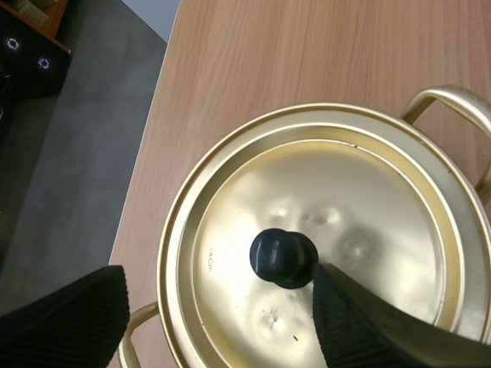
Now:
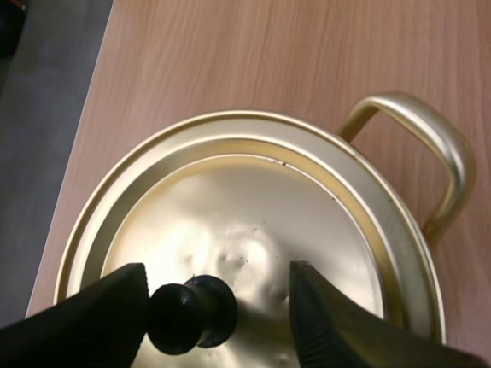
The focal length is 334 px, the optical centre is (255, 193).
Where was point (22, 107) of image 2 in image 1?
[66, 138]
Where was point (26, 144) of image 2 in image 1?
[70, 171]
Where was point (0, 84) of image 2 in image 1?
[47, 118]
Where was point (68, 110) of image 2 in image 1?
[108, 139]
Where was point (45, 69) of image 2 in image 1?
[87, 103]
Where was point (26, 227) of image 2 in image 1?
[69, 248]
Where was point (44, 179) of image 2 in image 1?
[86, 203]
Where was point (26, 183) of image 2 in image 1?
[69, 207]
